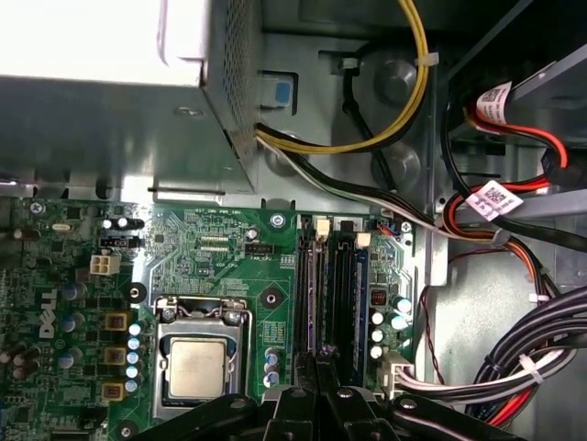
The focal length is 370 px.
Input: Estimate depth: the CPU socket near x=198, y=366. (in meters) Digits only.
Output: 0.194
Input: Need depth of pixel x=320, y=312 from the camera. (in meters) Digits only.
Output: 0.198
Input: How far into the scene is the silver power supply near x=110, y=91, counting from the camera? (in meters) Digits only.
Output: 0.067
Input: Estimate how far pixel x=76, y=357 lies from the silver power supply near x=110, y=91 in the physical scene. (in meters) Digits only.
Output: 0.181
Input: i need the depth for pixel x=41, y=250
(in meters) Digits only.
Output: 0.199
